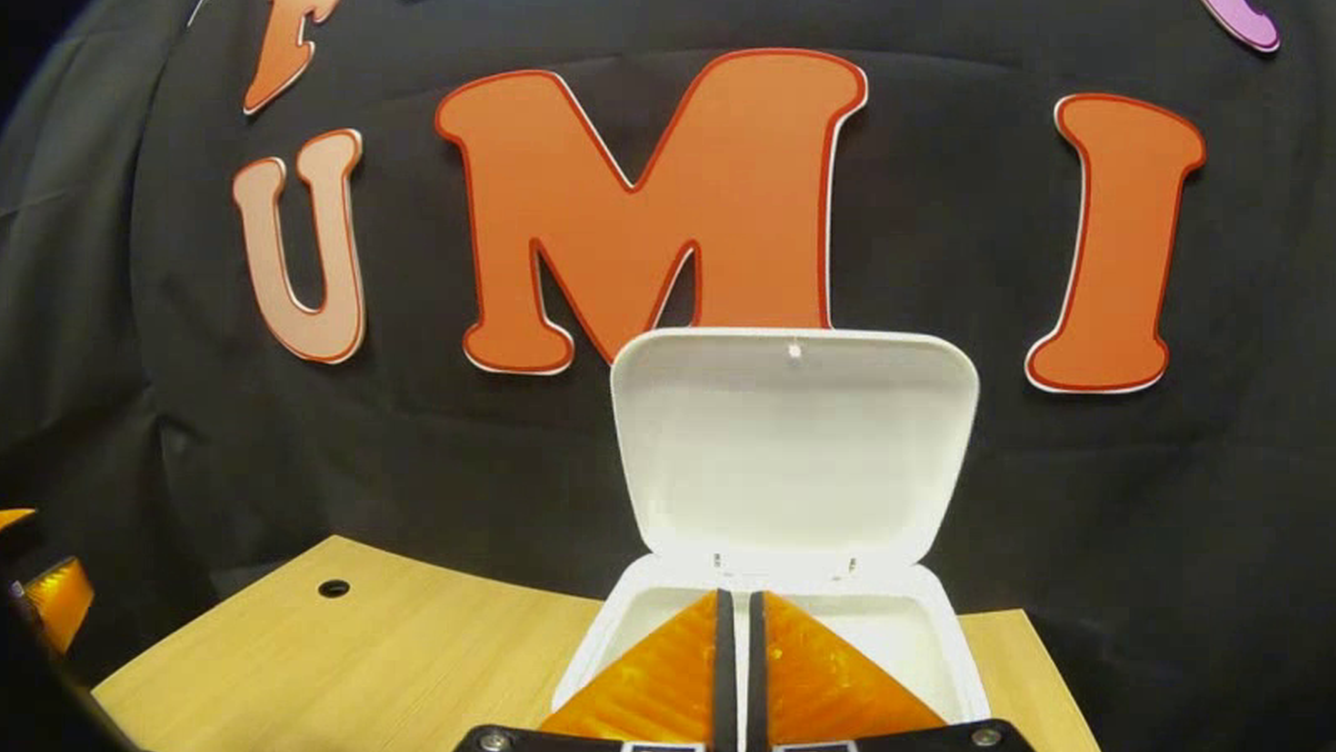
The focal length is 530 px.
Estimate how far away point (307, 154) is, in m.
0.391
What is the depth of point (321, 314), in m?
0.464
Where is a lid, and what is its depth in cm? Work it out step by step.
Position in the image: (791, 426)
Opposite edges: (621, 452), (963, 452)
Span in the image = 963 - 621 = 342 px
Physical span ~ 19.4 cm
Depth = focal length * physical span / span in the image = 530 * 19.4 / 342 = 30.1 cm
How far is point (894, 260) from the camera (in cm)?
37.3
